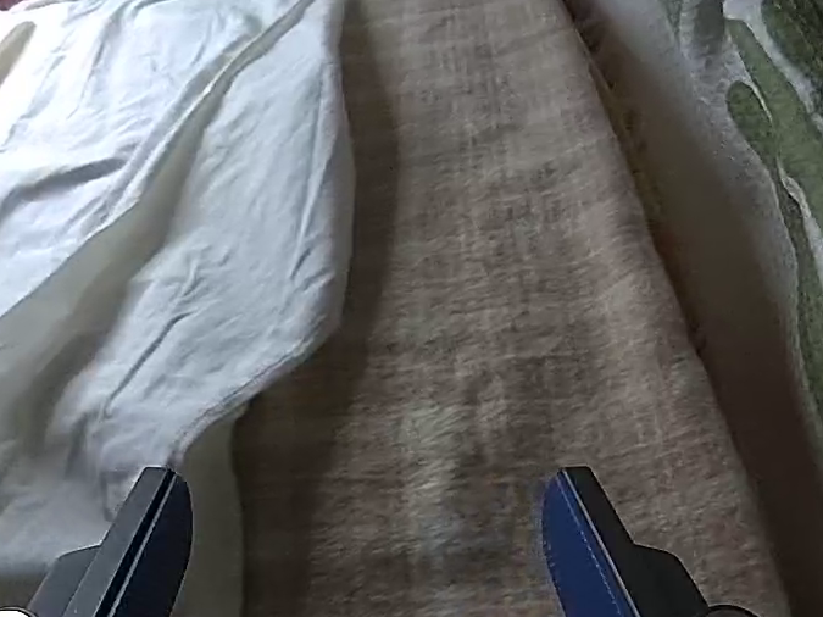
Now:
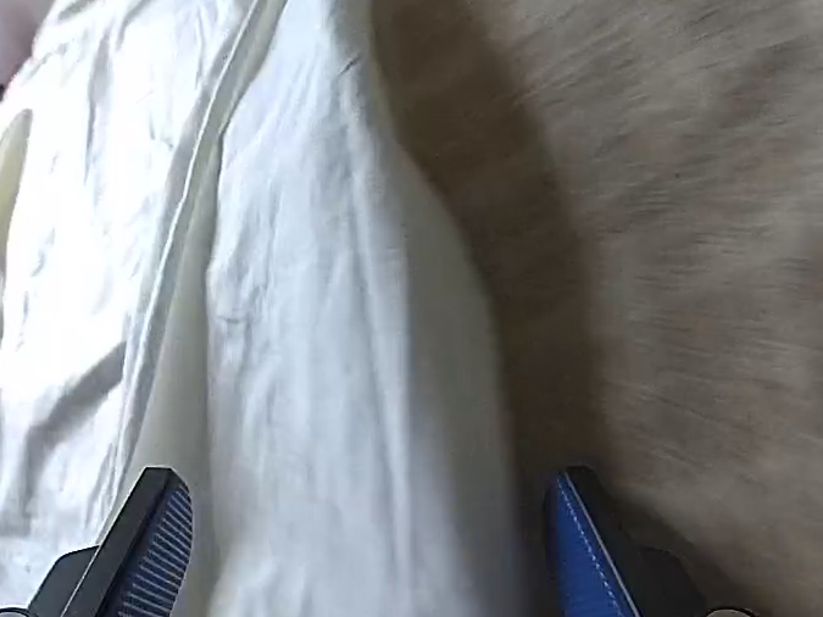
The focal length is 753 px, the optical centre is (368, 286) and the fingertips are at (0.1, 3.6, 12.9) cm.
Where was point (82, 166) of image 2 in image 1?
[86, 70]
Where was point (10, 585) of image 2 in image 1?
out of view
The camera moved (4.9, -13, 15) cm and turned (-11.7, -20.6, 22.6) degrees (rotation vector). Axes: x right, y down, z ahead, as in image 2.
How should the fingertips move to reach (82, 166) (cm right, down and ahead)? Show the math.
Match in image 1: (86, 70)
Lens distortion: too large to triangulate
Estimated depth ≈ 31.8 cm
Right of the camera ≈ -12.9 cm
Down from the camera ≈ -5.4 cm
Offset = (right, down, depth) − fingertips = (-12.9, -5.4, 31.8) − (0.1, 3.6, 12.9) = (-13.0, -9.0, 18.9) cm
Between the fingers? no
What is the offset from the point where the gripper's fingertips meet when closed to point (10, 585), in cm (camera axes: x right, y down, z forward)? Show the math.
Match in image 1: out of view, so can't triangulate
Estimated depth ≈ 23.3 cm
Right of the camera ≈ -12.9 cm
Down from the camera ≈ 10.8 cm
Offset = (right, down, depth) − fingertips = (-12.9, 10.8, 23.3) − (0.1, 3.6, 12.9) = (-13.0, 7.2, 10.4) cm
Between the fingers? no
